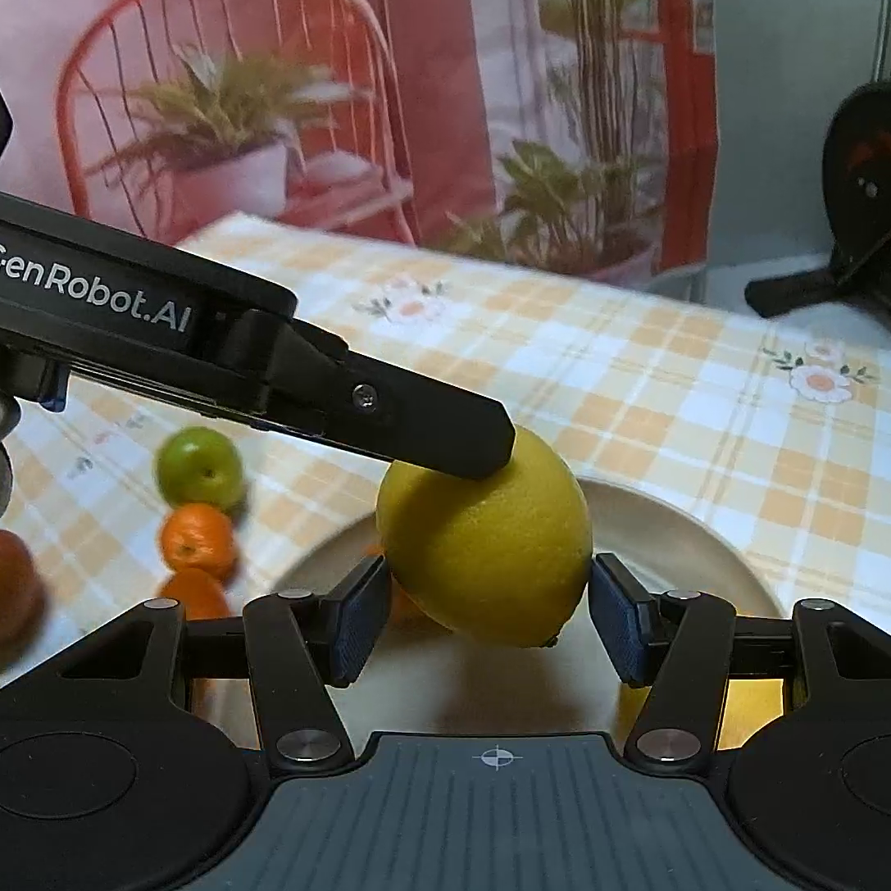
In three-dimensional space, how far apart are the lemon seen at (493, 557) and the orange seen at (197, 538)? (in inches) 6.6 inches
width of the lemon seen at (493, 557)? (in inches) 1.8 inches
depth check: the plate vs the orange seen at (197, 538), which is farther the orange
